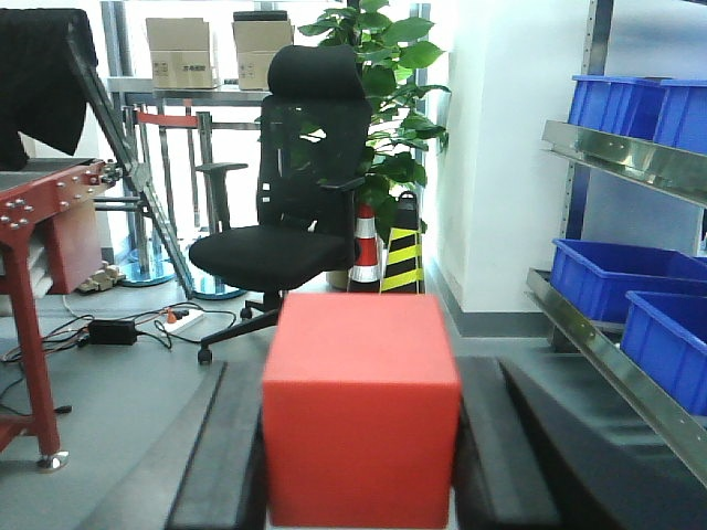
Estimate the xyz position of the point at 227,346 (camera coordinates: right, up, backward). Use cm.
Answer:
(-50.7, -40.3, -221.2)

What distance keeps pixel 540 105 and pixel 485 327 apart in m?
0.889

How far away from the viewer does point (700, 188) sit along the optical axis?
109.3 centimetres

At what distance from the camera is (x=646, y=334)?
1348mm

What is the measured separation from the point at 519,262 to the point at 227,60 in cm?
169.8

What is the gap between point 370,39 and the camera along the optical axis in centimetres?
242.6

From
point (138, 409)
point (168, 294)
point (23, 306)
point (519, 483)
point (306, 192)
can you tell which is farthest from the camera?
point (168, 294)

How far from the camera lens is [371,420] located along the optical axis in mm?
87

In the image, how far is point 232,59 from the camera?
268.9 centimetres

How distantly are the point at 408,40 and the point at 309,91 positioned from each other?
55.1cm

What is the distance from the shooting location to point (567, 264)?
72.16 inches

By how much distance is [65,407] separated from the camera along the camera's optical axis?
1.784m

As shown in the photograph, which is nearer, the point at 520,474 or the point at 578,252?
the point at 520,474

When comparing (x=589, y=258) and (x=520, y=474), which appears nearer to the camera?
(x=520, y=474)

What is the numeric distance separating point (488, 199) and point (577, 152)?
0.451 m

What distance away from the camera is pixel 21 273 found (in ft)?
4.468

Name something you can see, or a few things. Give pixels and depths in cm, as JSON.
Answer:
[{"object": "magnetic block", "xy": [361, 403], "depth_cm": 8.8}]

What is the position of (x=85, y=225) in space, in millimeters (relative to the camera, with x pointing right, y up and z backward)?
(-846, 66, -1744)
